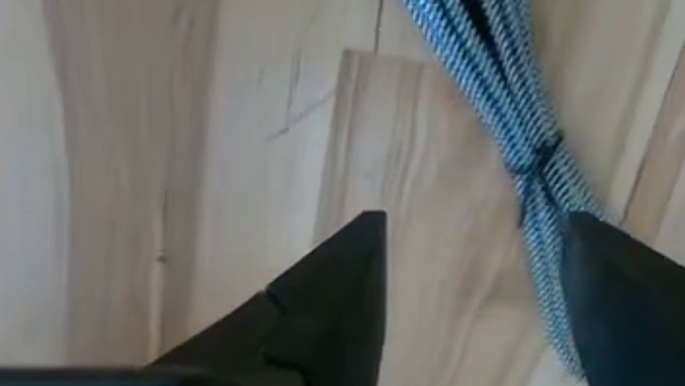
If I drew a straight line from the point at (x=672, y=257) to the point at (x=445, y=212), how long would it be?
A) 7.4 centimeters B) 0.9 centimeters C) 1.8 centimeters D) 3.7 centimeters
A)
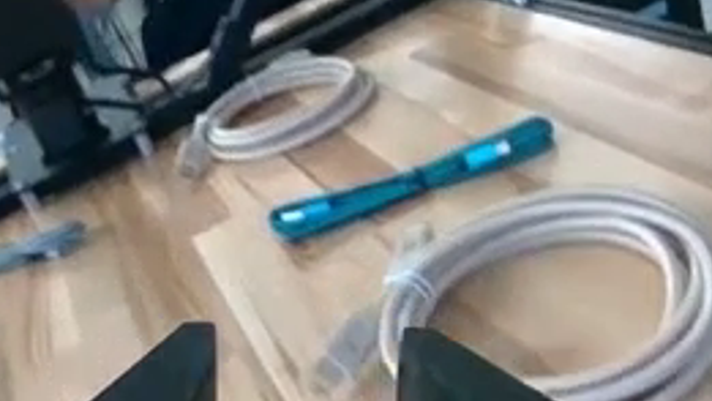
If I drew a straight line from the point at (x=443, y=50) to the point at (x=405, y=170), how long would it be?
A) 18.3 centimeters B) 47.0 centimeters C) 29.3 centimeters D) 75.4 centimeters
A)
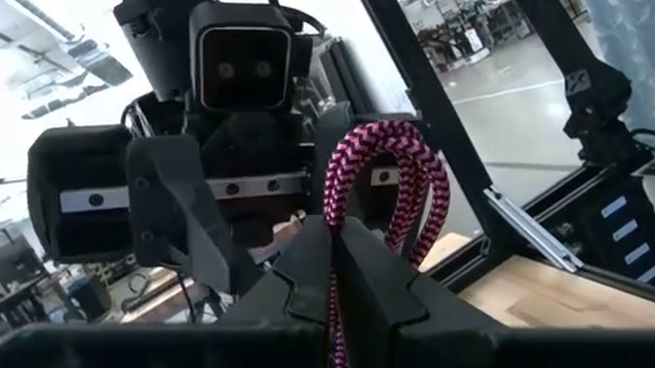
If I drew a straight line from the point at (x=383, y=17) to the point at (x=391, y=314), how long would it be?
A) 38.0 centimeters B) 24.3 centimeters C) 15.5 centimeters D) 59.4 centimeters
D)
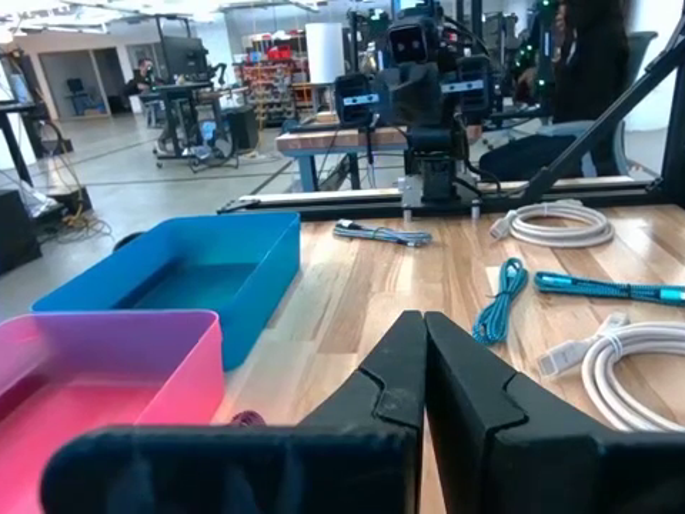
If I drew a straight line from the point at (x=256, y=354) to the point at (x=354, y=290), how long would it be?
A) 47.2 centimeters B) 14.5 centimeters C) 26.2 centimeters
B)
